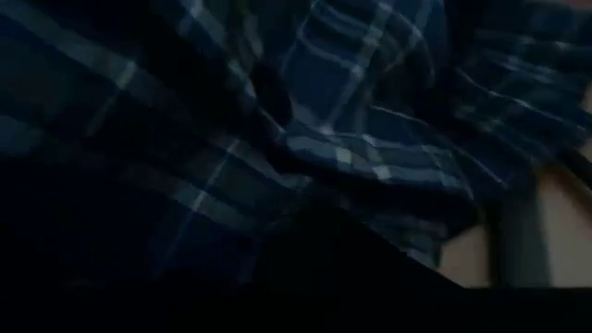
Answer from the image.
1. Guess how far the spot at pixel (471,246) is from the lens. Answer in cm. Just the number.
16.3
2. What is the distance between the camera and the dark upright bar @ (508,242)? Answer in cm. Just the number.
15.8
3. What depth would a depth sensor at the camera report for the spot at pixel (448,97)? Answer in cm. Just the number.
17.6
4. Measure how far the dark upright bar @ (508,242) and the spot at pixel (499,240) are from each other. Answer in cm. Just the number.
0.4
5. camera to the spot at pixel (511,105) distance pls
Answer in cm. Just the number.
16.8
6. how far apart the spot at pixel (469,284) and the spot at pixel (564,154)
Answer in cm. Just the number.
9.3
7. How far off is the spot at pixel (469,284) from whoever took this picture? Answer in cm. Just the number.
15.6
